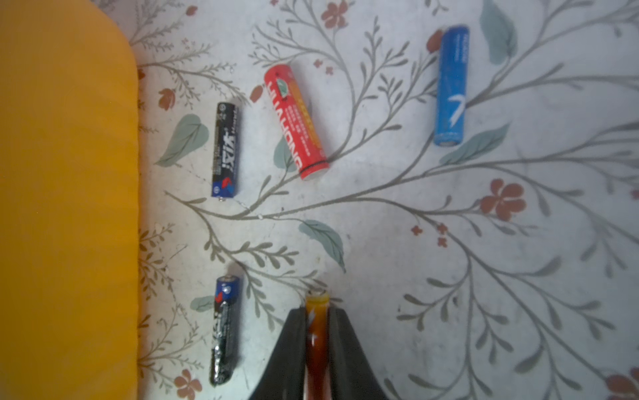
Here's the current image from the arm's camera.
Across and up/down, how far is the black battery at (x=225, y=160) from where the TCP is pointing?
[A] 4.4cm to the right, 5.5cm down [B] 4.4cm to the right, 5.5cm up [C] 4.4cm to the left, 5.5cm down [D] 4.4cm to the left, 5.5cm up
D
Along the tool's pointing axis, how far past the tip is the reddish battery at (x=303, y=140)?
[A] 1.6cm [B] 3.1cm
B
Operator question: how far should I jog the arm left/right and up/down to center on the blue battery at (x=453, y=50)?
[A] 5.3cm to the right, 9.6cm up [B] 5.3cm to the left, 9.6cm down [C] 5.3cm to the left, 9.6cm up [D] 5.3cm to the right, 9.6cm down
A
